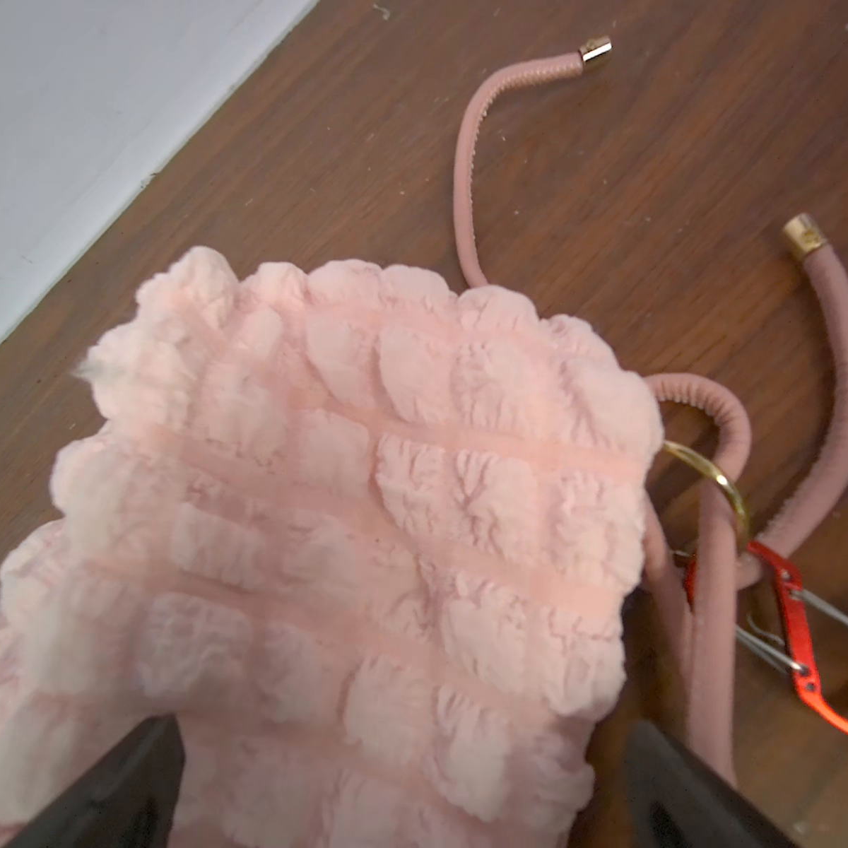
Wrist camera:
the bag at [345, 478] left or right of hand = left
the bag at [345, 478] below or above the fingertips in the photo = above
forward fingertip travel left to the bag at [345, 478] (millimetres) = 31
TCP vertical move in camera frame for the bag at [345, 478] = up
